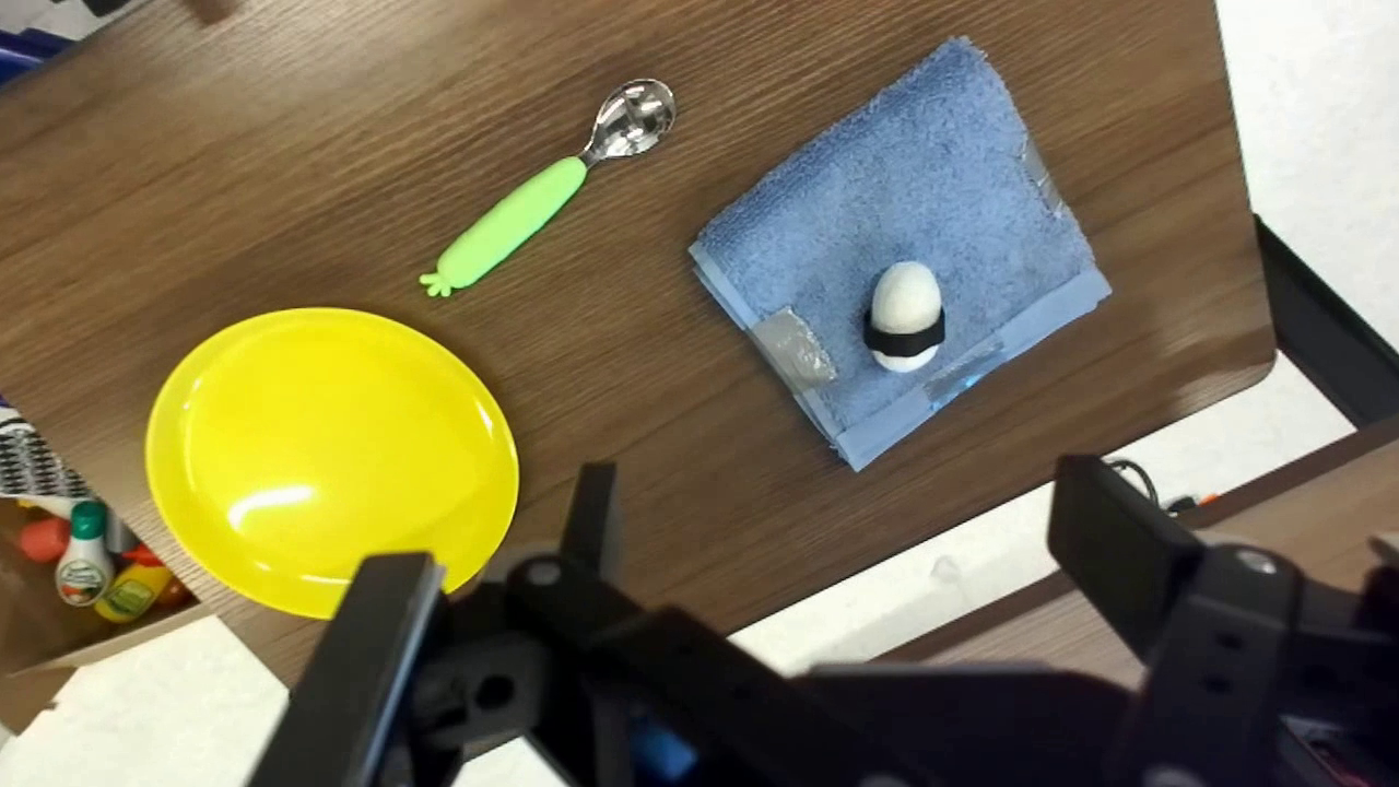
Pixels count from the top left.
**Question:** Which vertical rule-of-thirds line is the folded blue towel near (939, 164) nearer to: left or right? Answer in JSON.
**Answer:** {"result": "right"}

**Question:** Which way should the camera pan to bring the folded blue towel near (939, 164) to the middle of the frame: left or right? Answer in JSON.
**Answer:** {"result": "right"}

